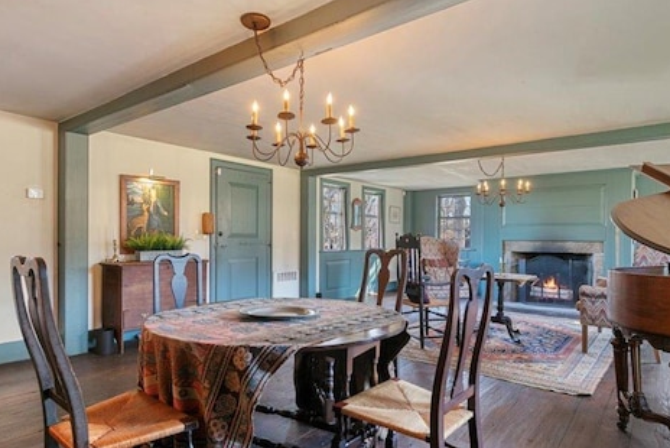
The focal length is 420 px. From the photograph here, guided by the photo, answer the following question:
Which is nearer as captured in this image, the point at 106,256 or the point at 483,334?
the point at 483,334

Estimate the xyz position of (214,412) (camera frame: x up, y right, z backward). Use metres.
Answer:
(-0.72, -0.46, -1.56)

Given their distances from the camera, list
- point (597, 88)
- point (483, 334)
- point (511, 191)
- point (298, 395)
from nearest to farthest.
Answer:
point (483, 334), point (298, 395), point (597, 88), point (511, 191)

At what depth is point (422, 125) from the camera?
4.28m

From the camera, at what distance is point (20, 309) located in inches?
53.9

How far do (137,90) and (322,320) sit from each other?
2310 mm

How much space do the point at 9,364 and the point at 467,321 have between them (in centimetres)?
406

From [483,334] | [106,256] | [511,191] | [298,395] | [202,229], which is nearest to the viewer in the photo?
[483,334]

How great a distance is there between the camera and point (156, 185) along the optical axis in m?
4.79

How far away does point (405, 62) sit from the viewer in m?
2.79

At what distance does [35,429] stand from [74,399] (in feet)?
5.22

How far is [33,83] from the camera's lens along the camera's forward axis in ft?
9.80

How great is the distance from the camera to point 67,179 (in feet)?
12.8

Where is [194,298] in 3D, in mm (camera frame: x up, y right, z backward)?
(-825, -1561, -4552)

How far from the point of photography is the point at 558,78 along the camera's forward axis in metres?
3.11

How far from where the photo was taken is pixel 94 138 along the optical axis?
4245mm

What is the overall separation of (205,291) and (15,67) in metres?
2.92

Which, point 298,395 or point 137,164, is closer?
point 298,395

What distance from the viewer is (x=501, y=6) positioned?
2153 millimetres

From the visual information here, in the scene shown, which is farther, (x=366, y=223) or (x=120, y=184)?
(x=366, y=223)

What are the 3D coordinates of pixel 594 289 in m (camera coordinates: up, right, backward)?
(-0.67, 2.59, -4.42)

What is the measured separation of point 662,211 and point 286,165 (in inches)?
191

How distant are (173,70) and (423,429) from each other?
8.50 ft
